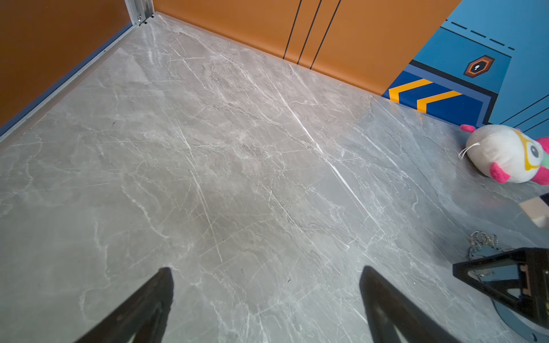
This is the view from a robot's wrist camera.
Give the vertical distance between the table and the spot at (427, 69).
7.0 centimeters
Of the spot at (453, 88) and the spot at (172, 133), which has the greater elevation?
The spot at (453, 88)
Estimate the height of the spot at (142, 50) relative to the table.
0.0 centimeters
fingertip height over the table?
14.1 centimeters
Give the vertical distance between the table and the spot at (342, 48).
4.7 centimeters
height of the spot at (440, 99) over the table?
2.3 centimeters
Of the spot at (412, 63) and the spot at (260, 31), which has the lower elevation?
The spot at (260, 31)
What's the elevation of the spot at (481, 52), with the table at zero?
12.9 centimeters
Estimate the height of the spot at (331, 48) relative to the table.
3.9 centimeters
